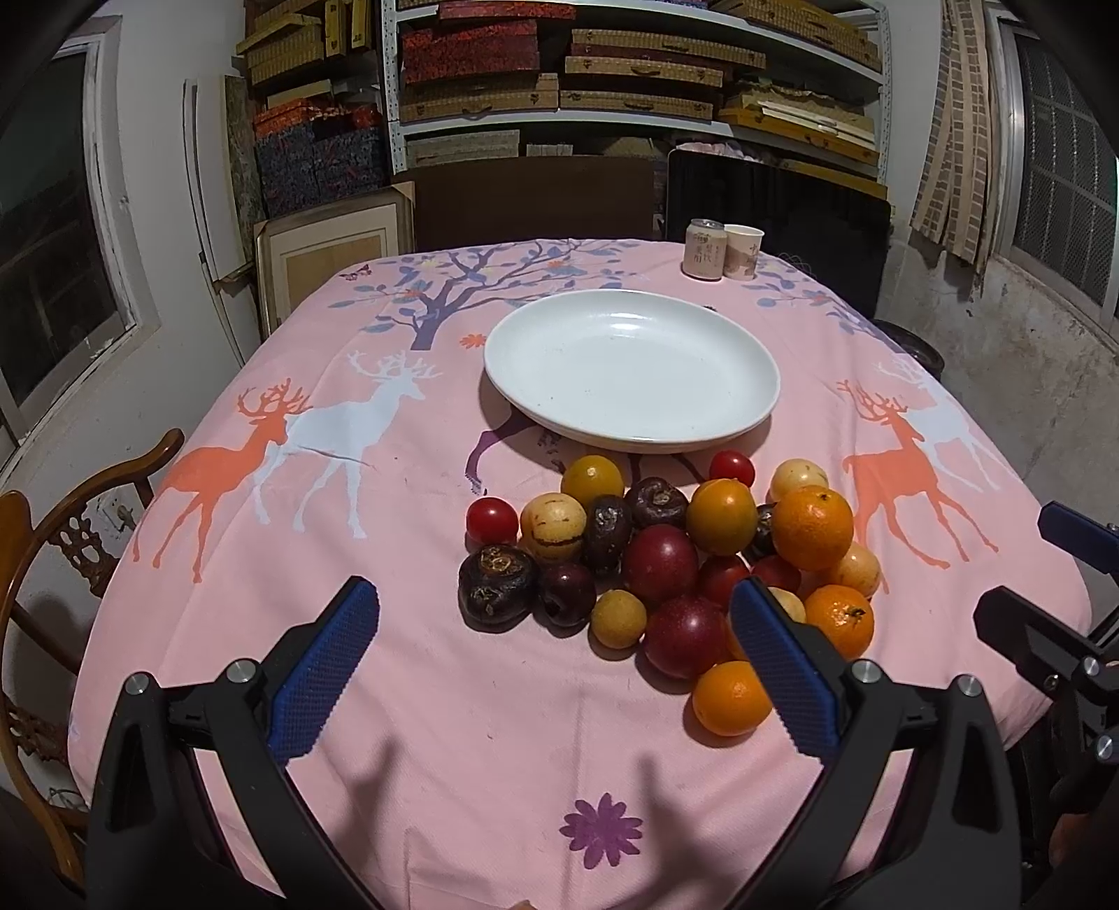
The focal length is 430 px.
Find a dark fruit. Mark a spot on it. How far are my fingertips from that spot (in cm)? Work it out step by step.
Where the fingertips would meet: at (552, 573), depth ≈ 13.1 cm
Dark fruit: at (662, 561), depth ≈ 19.9 cm
Forward = object depth - fingertip depth = 19.9 - 13.1 = 6.8 cm
Right of the fingertips ≈ 5.3 cm
Down from the fingertips ≈ 1.3 cm
Straight-line distance = √(forward² + right² + down²) = √(6.8² + 5.3² + 1.3²) = 8.7 cm
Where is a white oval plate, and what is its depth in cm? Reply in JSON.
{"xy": [627, 371], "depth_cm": 37.9}
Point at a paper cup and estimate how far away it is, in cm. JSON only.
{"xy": [743, 241], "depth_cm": 56.3}
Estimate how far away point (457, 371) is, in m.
0.39
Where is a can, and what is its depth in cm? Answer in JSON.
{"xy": [705, 241], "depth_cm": 55.8}
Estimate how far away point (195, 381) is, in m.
1.05
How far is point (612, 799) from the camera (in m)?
0.14
